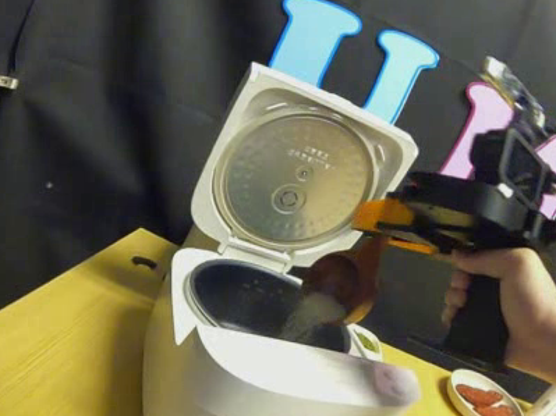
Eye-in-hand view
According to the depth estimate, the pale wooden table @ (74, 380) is 40 centimeters from the camera.
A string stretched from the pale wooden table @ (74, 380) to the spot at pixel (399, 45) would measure 87 centimeters.
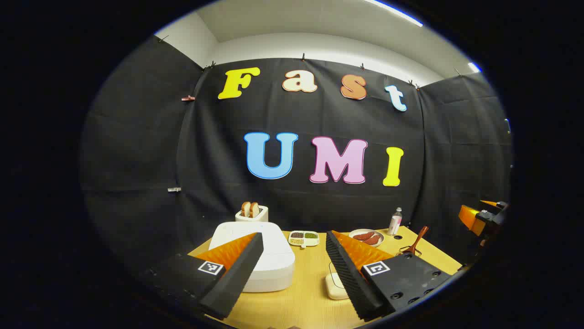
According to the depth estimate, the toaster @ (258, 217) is 67 centimeters from the camera.
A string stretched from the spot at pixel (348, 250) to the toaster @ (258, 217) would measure 64 centimeters.
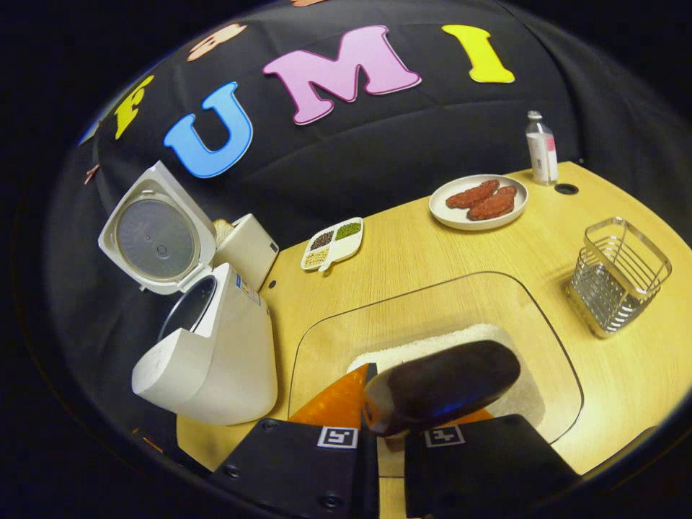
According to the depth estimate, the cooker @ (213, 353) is 20 centimeters from the camera.
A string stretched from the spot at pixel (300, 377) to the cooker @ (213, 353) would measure 15 centimeters.
